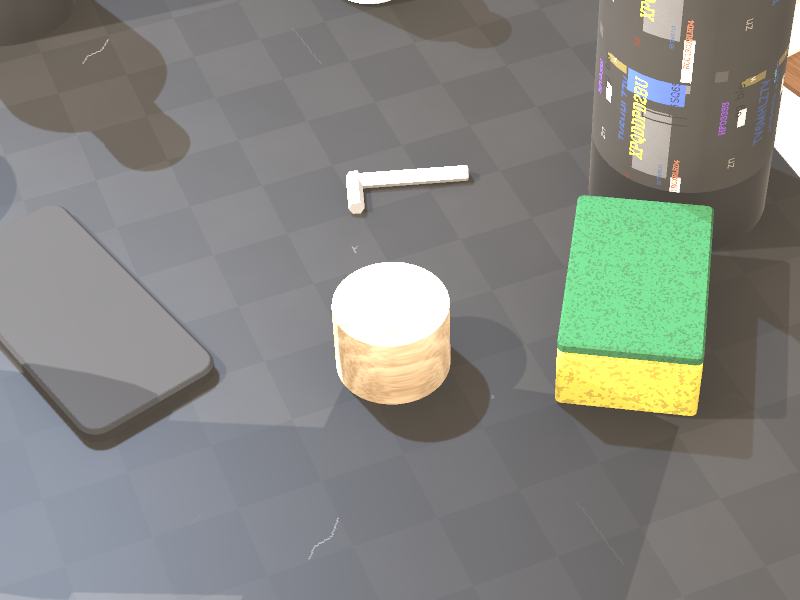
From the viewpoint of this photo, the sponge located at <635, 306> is 31.9 inches away.
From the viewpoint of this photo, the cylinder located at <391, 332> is 31.8 inches away.
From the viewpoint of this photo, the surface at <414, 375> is 32.2 inches away.
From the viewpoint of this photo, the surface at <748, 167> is 34.0 inches away.
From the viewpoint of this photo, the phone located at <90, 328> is 33.7 inches away.
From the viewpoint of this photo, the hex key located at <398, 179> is 36.5 inches away.
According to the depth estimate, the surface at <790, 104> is 94.3 inches from the camera.
